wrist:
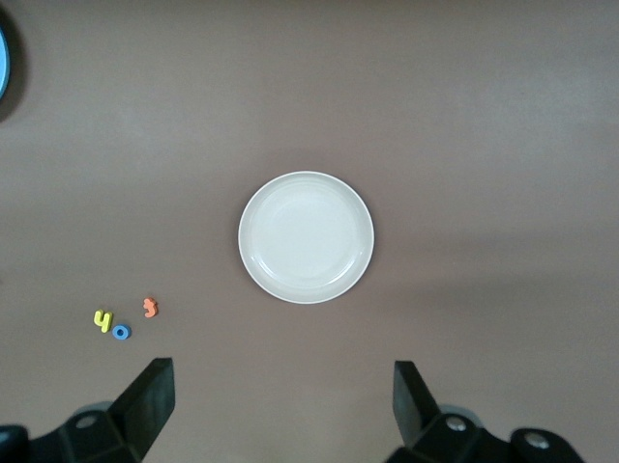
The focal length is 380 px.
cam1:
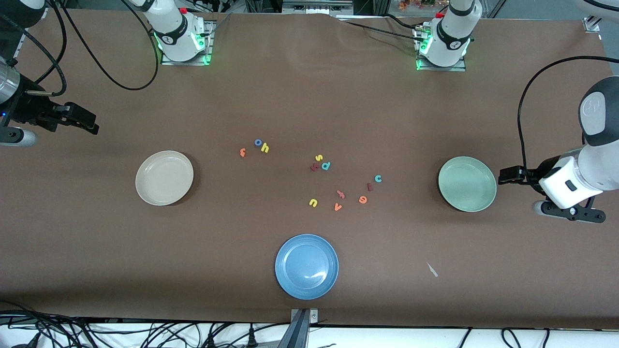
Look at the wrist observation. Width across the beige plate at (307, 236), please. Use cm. 20.1 centimetres
